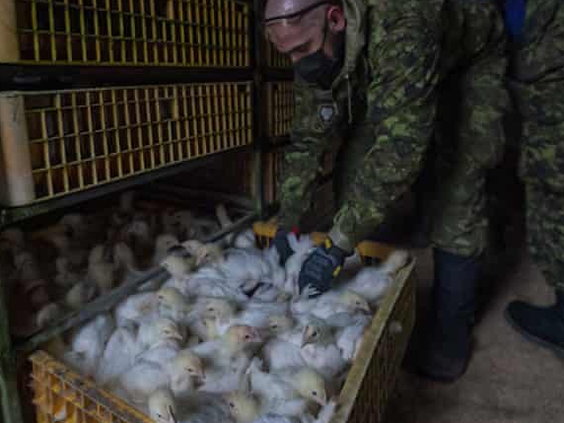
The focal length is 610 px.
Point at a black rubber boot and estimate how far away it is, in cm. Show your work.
Pixel: (451, 317)
Opposite edges: (442, 382), (458, 255)
Size in pixels = √((458 − 442)² + (382 − 255)²) = 128 px
Actual size ≈ 38.1 cm
Distance = focal length × actual size ÷ size in pixels = 610 × 38.1 ÷ 128 = 181.6 cm
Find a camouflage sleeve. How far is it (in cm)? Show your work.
Pixel: (392, 129)
Opposite edges: (351, 249), (422, 25)
Size in pixels = √((422 − 351)² + (249 − 25)²) = 235 px
Actual size ≈ 57.0 cm
Distance = focal length × actual size ÷ size in pixels = 610 × 57.0 ÷ 235 = 148.0 cm
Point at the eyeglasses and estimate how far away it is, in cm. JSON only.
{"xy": [290, 18], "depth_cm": 138.4}
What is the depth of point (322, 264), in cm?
153.1
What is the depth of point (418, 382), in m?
1.791
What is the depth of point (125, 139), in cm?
143.3
